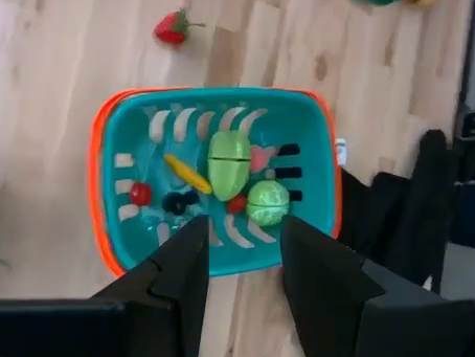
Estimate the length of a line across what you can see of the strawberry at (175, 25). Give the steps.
True size ≈ 2.8 cm
Edge pixels: (168, 15), (185, 37)
Size in the image = √((185 - 168)² + (37 - 15)²) = 28 px
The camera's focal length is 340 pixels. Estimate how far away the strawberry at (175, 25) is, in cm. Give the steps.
Depth = focal length · true size / size in the image = 340 · 2.8 / 28 = 34.0 cm
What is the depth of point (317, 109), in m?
0.340
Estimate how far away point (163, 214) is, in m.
0.377
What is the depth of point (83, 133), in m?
0.353
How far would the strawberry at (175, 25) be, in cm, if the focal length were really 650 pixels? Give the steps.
Depth = focal length · true size / size in the image = 650 · 2.8 / 28 = 65.0 cm
